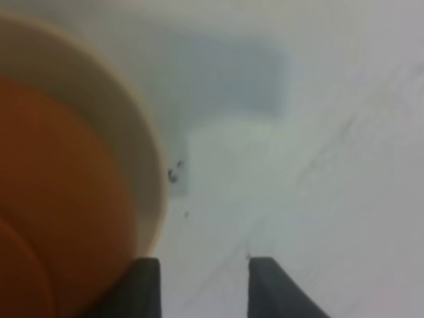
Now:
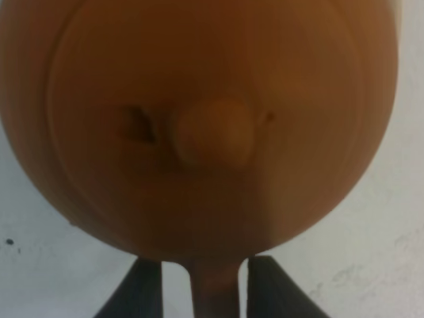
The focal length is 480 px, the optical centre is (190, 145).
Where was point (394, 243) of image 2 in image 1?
[186, 317]
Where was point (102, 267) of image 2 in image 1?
out of view
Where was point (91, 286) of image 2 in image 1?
out of view
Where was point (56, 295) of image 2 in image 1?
out of view
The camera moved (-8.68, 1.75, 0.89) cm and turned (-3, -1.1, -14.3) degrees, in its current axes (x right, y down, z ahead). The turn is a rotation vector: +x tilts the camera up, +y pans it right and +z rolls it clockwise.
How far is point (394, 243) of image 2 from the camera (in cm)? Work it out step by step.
Same point in image 1: (186, 317)
Lens distortion: small
Corrected for the turn = (186, 317) rotated by (3, 1.1, 14.3) degrees = (157, 284)
Disparity in x = 157 − 394 = -237 px
Pixels from centre = 157 − 190 = -33 px
Depth = (focal length × move right − pixels from centre × move ahead) / disparity = (480 × (-8.68) − (-33) × 0.89) / (-237) = (-4166.4 − (-29.37)) / (-237) = -4137.03 / (-237) = 17.5 cm
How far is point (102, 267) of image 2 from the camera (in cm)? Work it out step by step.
Same point in image 1: out of view, so can't triangulate
Depth by eye ≈ 18.5 cm
